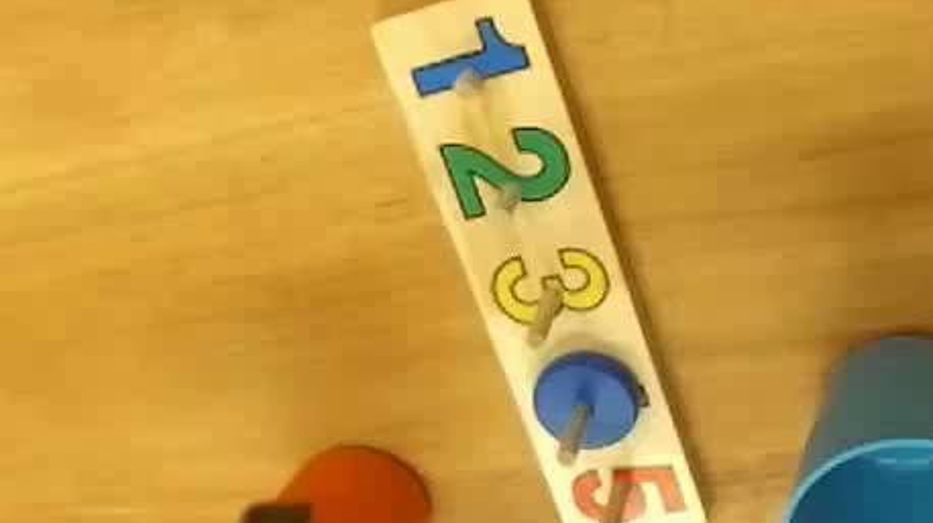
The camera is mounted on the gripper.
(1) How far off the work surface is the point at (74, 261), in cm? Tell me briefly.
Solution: Relative to the work surface, the height of the point at (74, 261) is 0 cm.
